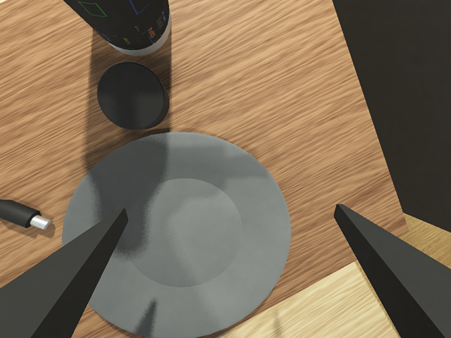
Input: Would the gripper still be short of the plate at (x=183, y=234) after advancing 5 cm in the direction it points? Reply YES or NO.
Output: YES.
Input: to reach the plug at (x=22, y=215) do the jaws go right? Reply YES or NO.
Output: NO.
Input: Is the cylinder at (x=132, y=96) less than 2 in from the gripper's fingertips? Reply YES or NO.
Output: NO.
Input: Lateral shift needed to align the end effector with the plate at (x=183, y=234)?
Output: 4.3 cm left.
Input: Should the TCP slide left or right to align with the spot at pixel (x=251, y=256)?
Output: Right.
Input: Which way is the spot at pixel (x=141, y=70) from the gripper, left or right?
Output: Left.
